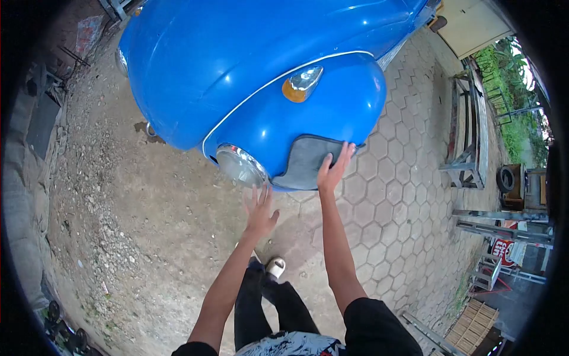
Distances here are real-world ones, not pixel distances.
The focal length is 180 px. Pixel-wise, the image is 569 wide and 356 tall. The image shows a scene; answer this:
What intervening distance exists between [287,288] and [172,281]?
93.8 cm

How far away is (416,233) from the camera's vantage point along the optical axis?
133.7 centimetres

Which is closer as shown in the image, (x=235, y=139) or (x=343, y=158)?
(x=343, y=158)

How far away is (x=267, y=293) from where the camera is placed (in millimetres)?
907

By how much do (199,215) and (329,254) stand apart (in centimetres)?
96.6

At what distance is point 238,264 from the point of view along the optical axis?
0.421m

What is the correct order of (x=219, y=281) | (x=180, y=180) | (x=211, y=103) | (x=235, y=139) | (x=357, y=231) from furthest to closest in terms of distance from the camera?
(x=357, y=231)
(x=180, y=180)
(x=235, y=139)
(x=211, y=103)
(x=219, y=281)

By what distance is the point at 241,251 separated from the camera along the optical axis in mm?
449

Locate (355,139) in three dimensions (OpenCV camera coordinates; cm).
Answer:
(23.6, -14.7, 54.9)

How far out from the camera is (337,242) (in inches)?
17.24

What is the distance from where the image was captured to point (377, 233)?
1279 millimetres

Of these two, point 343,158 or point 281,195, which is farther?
point 281,195

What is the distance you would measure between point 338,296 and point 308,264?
886 mm

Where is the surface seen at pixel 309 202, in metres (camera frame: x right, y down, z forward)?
(0.175, 0.115, 1.196)

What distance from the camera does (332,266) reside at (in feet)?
1.382

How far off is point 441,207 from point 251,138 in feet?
6.613

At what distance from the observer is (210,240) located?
3.740 feet

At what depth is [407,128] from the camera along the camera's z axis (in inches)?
52.18

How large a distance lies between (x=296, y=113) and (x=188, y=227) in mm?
1029

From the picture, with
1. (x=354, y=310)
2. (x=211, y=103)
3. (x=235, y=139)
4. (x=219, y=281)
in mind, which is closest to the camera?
(x=354, y=310)

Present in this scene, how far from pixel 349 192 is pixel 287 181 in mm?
765

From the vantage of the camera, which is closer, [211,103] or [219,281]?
[219,281]

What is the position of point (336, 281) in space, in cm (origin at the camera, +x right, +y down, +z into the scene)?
(13.3, 23.7, 39.0)
